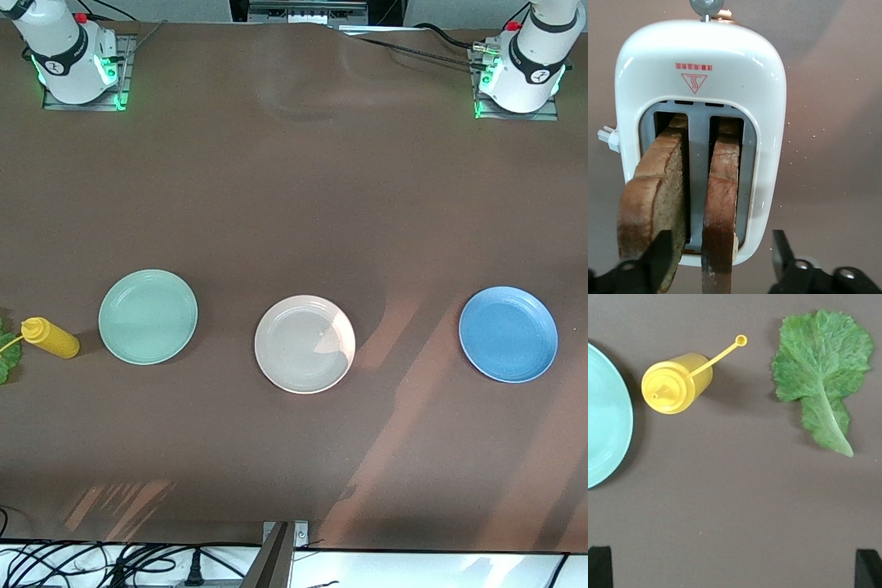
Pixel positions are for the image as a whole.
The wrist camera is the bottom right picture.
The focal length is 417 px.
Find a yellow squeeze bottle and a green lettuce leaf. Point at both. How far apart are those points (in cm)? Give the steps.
Yellow squeeze bottle: pixel (673, 384), depth ≈ 35.3 cm
Green lettuce leaf: pixel (821, 368), depth ≈ 47.7 cm
Offset in the image plane ≈ 14.5 cm
Depth offset = 47.7 − 35.3 = 12.4 cm
Straight-line distance = √(offset in the image plane² + depth offset²) = √(14.5² + 12.4²) = 19.1 cm
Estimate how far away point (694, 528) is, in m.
0.54
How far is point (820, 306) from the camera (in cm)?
48.4
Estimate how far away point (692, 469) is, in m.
0.52
